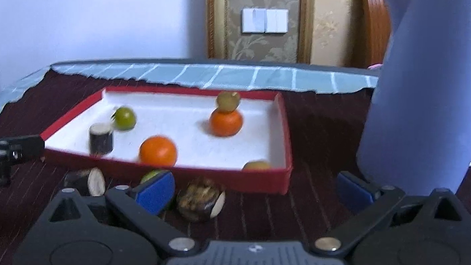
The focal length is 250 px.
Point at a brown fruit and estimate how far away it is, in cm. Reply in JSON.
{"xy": [228, 101], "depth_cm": 30.9}
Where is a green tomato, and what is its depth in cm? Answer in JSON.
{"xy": [125, 118], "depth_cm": 31.9}
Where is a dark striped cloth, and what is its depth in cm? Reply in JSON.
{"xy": [325, 124], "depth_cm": 36.8}
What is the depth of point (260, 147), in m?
0.309
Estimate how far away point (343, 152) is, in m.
0.303
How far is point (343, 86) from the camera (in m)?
0.526
